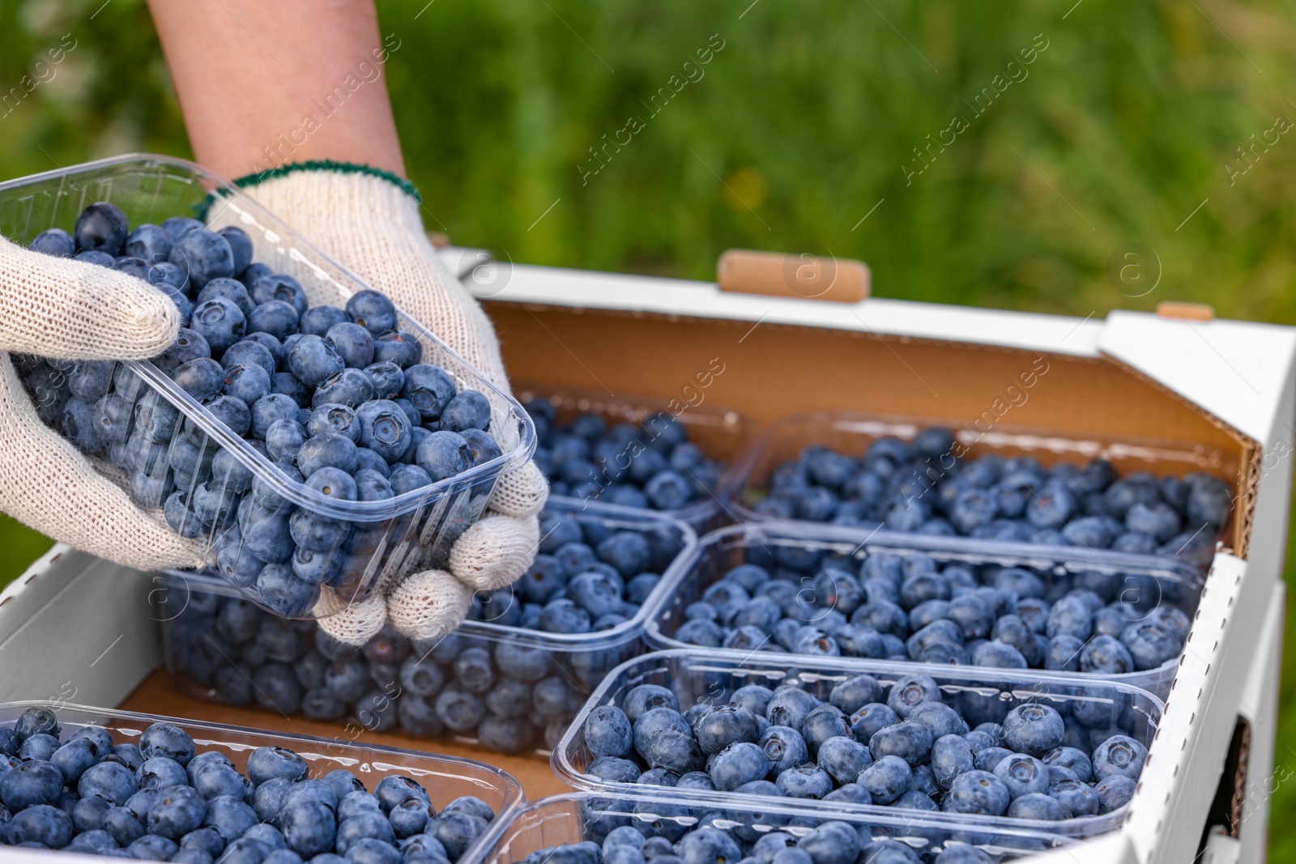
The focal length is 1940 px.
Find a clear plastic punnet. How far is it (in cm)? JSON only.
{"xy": [822, 679], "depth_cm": 60.0}
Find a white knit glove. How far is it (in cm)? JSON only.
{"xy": [455, 319], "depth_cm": 65.0}
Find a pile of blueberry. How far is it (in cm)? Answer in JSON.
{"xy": [874, 749], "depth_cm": 56.3}
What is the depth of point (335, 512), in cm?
53.2
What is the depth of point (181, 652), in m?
0.657
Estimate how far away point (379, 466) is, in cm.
55.4
